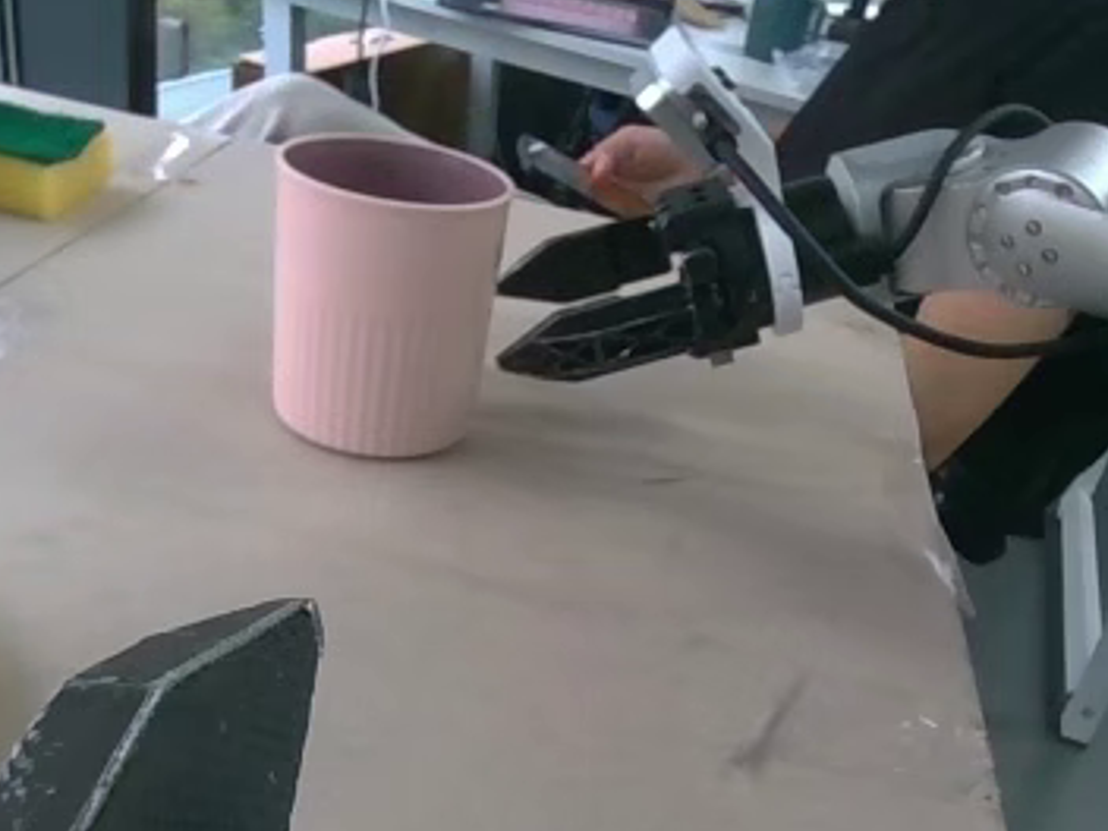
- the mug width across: 7.2 cm
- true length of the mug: 11.9 cm
